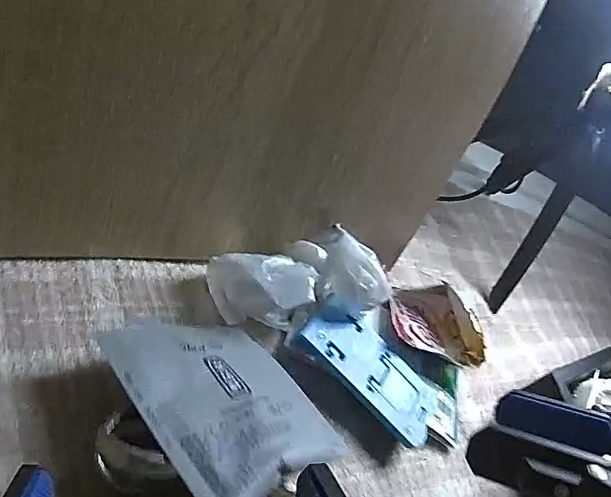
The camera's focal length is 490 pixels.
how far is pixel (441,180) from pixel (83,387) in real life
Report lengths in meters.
The Euclidean distance from pixel (83,387) to pixel (441,180) measures 0.200 m.
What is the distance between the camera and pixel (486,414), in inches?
The distance between the lens and pixel (486,414) is 10.5 in.
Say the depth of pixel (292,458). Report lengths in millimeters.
In camera coordinates, pixel (292,458) has a depth of 143 mm.
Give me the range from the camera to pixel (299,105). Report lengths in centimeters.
Pixel (299,105) is at a depth of 18.5 cm.
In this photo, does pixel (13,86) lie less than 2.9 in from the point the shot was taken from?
Nope.
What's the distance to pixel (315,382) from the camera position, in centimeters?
The distance between the lens and pixel (315,382) is 20.9 cm.
